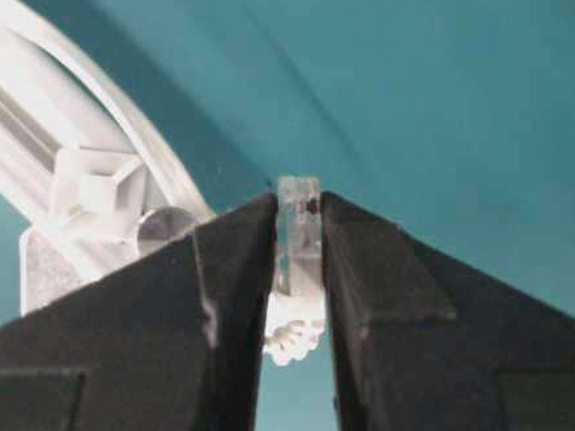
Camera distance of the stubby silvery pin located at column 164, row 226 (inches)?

The depth is 6.3in.

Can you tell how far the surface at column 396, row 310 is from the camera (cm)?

About 9.0cm from the camera.

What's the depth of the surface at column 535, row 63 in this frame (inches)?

That's 8.8in.

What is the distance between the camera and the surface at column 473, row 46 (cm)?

The depth is 22.3cm.

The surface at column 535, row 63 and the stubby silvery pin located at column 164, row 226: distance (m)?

Roughly 0.118m in a straight line.

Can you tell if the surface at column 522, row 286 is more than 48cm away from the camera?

No.

